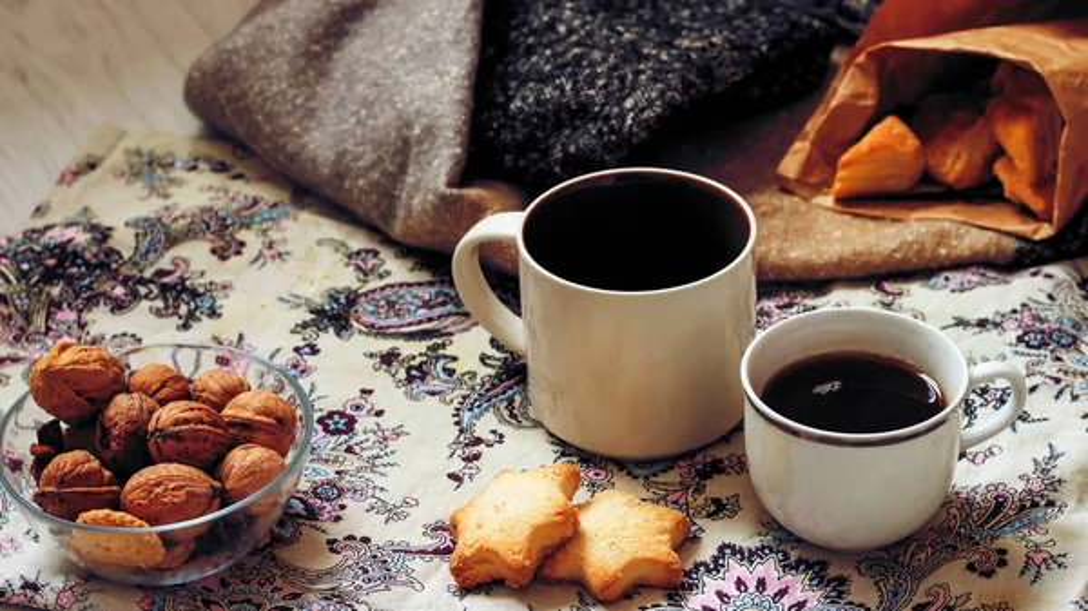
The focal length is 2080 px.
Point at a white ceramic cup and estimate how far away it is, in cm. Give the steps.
Pixel: (624, 332)
Edge pixels: (552, 191), (700, 445)
Span in the image = sqrt((700 - 552)^2 + (445 - 191)^2) = 294 px
True span ≈ 11.9 cm
Depth = focal length * true span / span in the image = 2080 * 11.9 / 294 = 84.2 cm
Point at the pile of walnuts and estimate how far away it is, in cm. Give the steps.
Pixel: (149, 450)
Edge pixels: (33, 445), (283, 459)
Span in the image = sqrt((283 - 33)^2 + (459 - 445)^2) = 250 px
True span ≈ 9.8 cm
Depth = focal length * true span / span in the image = 2080 * 9.8 / 250 = 81.5 cm
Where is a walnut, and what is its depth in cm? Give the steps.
Pixel: (171, 497)
Edge pixels: (122, 492), (218, 501)
Span in the image = sqrt((218 - 122)^2 + (501 - 492)^2) = 96 px
True span ≈ 3.7 cm
Depth = focal length * true span / span in the image = 2080 * 3.7 / 96 = 80.2 cm
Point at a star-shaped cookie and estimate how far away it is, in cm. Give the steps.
Pixel: (621, 546)
Edge pixels: (541, 566), (689, 530)
Span in the image = sqrt((689 - 541)^2 + (566 - 530)^2) = 152 px
True span ≈ 5.9 cm
Depth = focal length * true span / span in the image = 2080 * 5.9 / 152 = 80.7 cm
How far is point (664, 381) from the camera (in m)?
0.834
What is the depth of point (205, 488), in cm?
79.2
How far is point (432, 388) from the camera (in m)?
0.922
